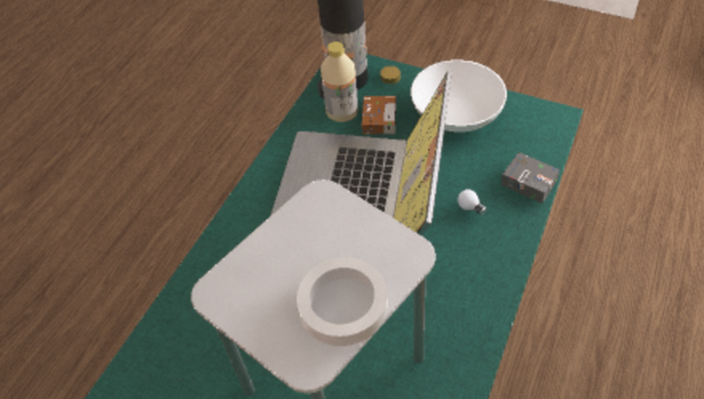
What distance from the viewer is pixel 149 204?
242.7cm

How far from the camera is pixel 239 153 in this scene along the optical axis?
100.24 inches

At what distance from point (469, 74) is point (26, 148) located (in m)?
1.818

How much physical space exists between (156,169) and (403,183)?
1463mm

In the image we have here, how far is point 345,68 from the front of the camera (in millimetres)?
1357

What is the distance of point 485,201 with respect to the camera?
129.9 centimetres

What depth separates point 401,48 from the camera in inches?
112.10

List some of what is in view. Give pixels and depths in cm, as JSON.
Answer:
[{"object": "bowl", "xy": [467, 93], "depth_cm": 147.0}, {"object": "box", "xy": [379, 114], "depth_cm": 142.0}, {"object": "bottle", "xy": [339, 84], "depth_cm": 137.0}]

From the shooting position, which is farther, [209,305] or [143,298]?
[143,298]

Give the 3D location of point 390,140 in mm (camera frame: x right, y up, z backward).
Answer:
(76, 117, -1394)

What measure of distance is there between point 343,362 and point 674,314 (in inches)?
61.36

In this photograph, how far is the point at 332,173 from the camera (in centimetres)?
134.8

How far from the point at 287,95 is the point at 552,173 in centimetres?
159.4

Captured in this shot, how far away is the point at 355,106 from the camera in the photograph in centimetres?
143.9

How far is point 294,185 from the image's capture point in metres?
1.338

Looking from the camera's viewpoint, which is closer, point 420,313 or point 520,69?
point 420,313

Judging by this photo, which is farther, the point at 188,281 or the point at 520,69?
the point at 520,69

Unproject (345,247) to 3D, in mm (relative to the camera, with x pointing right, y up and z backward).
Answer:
(-8, -61, -905)
